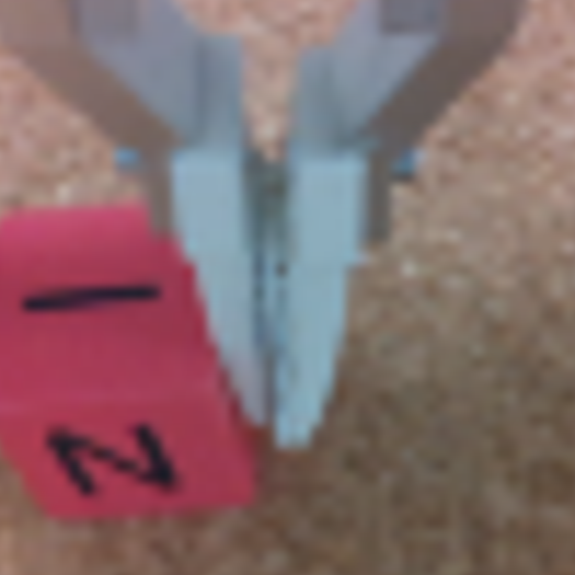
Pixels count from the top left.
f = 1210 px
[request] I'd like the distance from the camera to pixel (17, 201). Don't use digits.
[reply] Twenty-three centimetres.
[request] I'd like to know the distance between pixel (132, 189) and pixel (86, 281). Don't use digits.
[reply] Three centimetres.
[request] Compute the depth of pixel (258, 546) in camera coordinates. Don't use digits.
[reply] Eighteen centimetres.
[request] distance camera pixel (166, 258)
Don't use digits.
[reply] Twenty-five centimetres.
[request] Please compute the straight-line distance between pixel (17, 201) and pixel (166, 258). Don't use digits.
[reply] Three centimetres.
